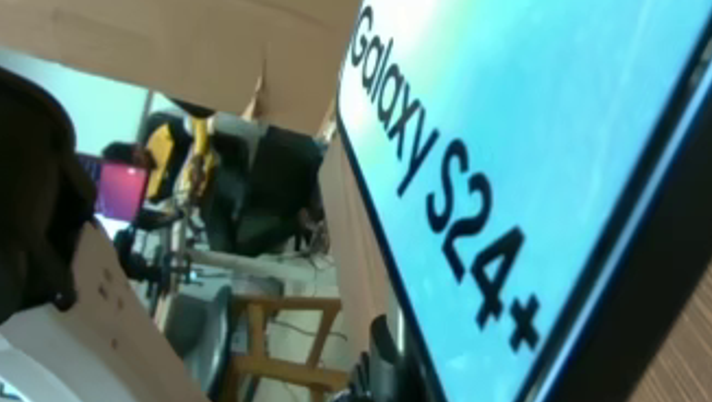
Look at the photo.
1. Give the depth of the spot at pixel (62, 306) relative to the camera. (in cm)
29.6
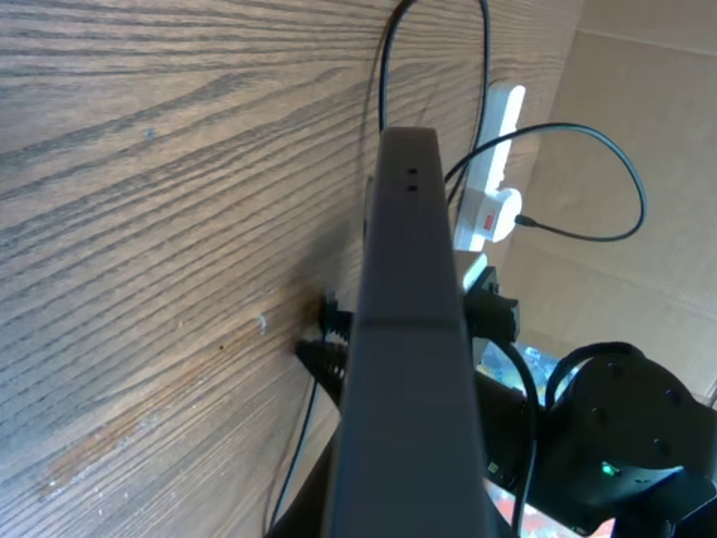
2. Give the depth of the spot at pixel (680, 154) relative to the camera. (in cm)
75.2
